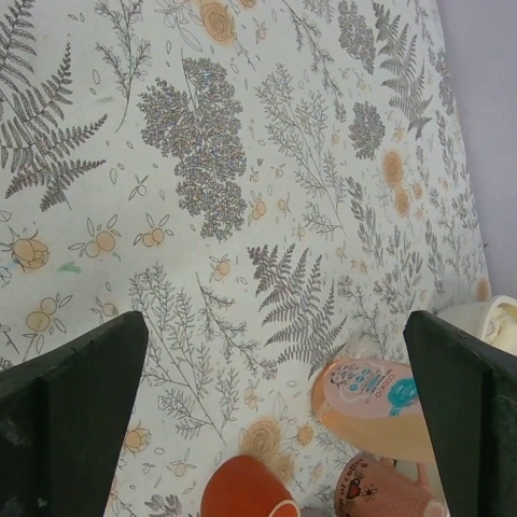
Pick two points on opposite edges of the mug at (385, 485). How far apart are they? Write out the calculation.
True size ≈ 8.8 cm
Opposite edges: (337, 485), (429, 485)
Apparent size = 429 - 337 = 92 px
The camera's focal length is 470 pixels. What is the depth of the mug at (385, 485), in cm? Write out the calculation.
Depth = focal length * true size / apparent size = 470 * 8.8 / 92 = 45.0 cm
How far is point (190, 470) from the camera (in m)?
0.341
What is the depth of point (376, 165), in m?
0.490
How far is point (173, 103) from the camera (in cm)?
32.0
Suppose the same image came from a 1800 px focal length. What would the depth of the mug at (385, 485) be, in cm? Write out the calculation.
Depth = focal length * true size / apparent size = 1800 * 8.8 / 92 = 172.2 cm
